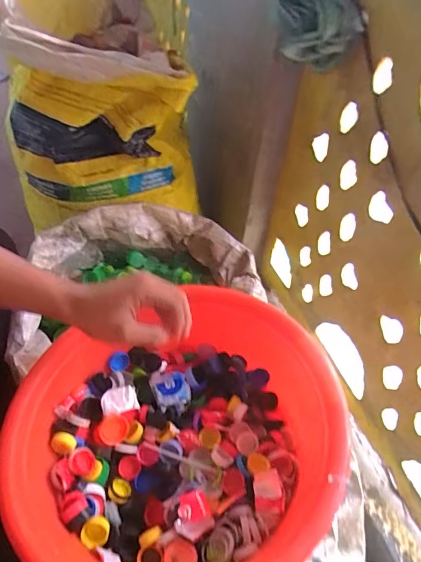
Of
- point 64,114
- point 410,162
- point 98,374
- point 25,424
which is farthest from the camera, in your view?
point 64,114

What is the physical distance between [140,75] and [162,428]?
501mm

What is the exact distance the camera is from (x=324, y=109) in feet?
2.165

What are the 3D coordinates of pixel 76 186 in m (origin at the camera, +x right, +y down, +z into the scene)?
(-0.236, -0.158, 0.727)

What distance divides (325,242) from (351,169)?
142 mm

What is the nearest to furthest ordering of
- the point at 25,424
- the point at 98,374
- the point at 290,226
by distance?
the point at 25,424 → the point at 98,374 → the point at 290,226

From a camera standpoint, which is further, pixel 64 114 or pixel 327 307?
pixel 327 307

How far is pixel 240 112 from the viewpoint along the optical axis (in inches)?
32.33

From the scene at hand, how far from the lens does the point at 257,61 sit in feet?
2.548

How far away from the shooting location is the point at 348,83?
598 mm

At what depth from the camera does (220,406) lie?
551 mm

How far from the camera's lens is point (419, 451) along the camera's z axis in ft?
1.847

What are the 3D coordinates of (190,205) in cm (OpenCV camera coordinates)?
(-4.3, -15.3, 88.1)

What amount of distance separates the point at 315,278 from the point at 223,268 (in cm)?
18.3

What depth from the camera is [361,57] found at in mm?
559

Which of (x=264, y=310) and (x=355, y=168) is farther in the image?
(x=355, y=168)

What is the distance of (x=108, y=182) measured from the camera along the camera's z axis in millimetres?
742

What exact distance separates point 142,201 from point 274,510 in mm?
572

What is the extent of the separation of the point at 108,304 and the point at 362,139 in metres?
0.437

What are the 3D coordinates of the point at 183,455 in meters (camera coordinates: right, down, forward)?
(-0.037, 0.242, 0.508)

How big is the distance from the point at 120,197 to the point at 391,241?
474mm

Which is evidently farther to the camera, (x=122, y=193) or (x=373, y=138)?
(x=122, y=193)

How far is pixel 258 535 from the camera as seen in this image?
43.8cm
